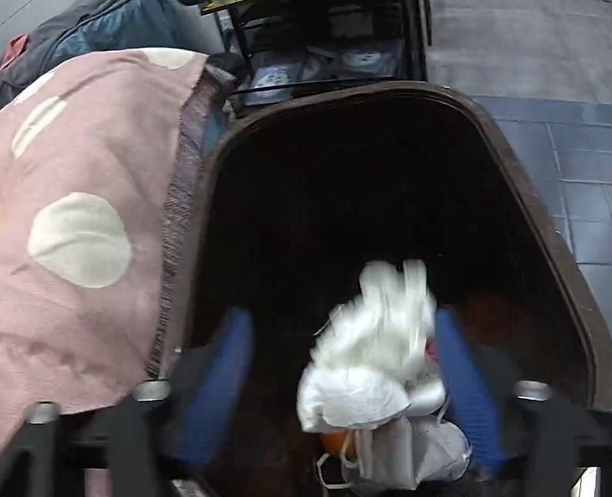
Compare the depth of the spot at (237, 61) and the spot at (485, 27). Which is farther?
The more distant is the spot at (485, 27).
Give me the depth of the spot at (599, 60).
About 151.2 centimetres from the camera.
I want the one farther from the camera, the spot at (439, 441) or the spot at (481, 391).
The spot at (439, 441) sits farther back.
